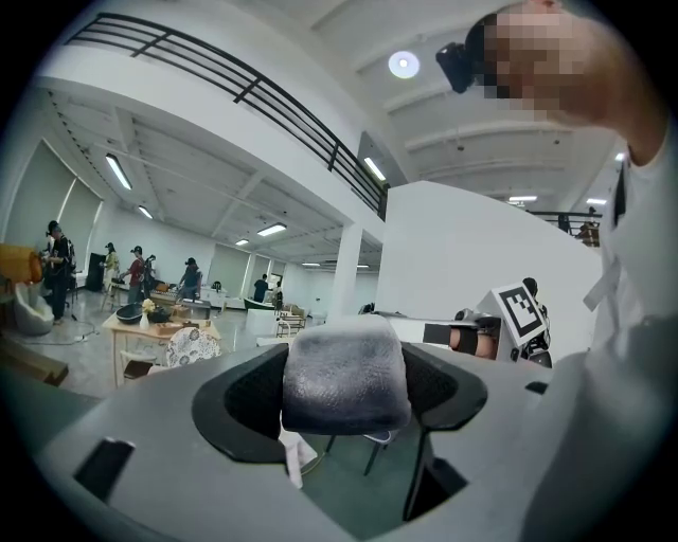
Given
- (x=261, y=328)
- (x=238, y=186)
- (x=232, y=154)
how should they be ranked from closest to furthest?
(x=232, y=154), (x=238, y=186), (x=261, y=328)

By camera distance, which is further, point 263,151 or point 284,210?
point 284,210

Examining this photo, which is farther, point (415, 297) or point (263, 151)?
point (415, 297)

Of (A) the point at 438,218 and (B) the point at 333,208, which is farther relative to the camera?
(A) the point at 438,218

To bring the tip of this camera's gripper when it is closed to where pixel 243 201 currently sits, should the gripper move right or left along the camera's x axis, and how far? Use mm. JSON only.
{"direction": "left", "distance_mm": 1559}

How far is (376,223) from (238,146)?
7.982 ft

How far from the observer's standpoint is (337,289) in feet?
7.830

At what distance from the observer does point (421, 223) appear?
2.747m

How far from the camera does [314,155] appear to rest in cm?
192.3

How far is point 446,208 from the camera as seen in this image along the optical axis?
2.505 m

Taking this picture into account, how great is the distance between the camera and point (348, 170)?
8.063 ft

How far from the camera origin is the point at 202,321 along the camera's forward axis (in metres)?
1.833

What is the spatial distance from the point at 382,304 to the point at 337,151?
2.757 metres

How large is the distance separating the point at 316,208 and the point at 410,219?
5.884ft

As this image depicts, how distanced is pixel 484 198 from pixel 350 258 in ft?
8.641

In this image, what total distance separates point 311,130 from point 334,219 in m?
1.569

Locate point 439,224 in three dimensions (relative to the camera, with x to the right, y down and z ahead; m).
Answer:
(1.742, -0.794, 2.546)

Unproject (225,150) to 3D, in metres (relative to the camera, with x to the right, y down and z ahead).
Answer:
(-1.103, -1.125, 1.103)

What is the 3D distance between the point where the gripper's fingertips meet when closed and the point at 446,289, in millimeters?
2793

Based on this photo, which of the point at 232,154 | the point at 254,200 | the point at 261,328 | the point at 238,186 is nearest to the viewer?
the point at 232,154

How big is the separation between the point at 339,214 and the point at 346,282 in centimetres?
99.1

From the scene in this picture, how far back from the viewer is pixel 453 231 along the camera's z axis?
2377mm

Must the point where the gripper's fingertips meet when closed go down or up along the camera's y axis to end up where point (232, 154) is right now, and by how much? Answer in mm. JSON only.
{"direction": "up", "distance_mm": 1160}

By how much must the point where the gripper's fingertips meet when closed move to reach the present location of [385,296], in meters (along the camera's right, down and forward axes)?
(0.800, 0.464, 2.777)

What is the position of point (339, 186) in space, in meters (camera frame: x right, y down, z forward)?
(-0.029, -1.161, 2.096)

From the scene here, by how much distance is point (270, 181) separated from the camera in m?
1.988

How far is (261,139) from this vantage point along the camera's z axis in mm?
1212
